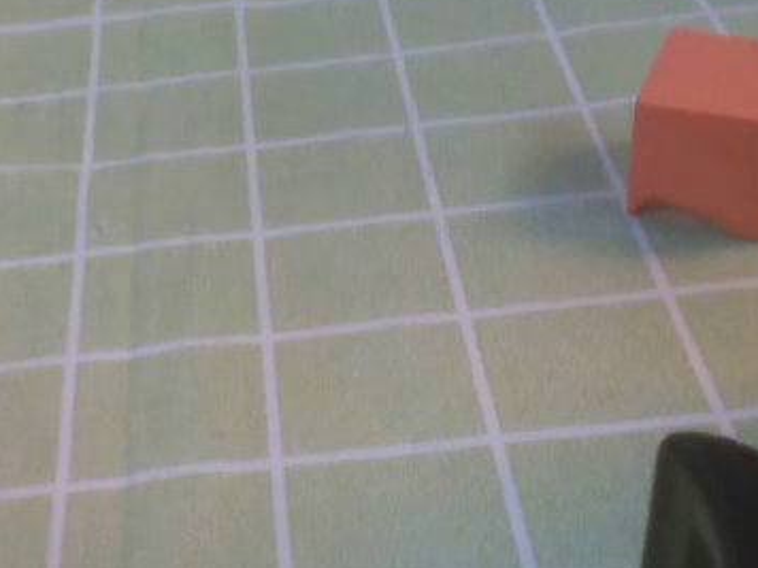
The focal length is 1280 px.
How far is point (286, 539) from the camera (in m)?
0.277
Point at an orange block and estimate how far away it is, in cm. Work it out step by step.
Location: (722, 101)
Opposite edges: (698, 214), (735, 40)
Size in the image = √((735 − 698)² + (214 − 40)²) = 178 px
True size ≈ 4.5 cm
Depth = focal length × true size ÷ size in the image = 1280 × 4.5 ÷ 178 = 32.4 cm
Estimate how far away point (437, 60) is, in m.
0.407
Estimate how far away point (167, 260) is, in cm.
35.0
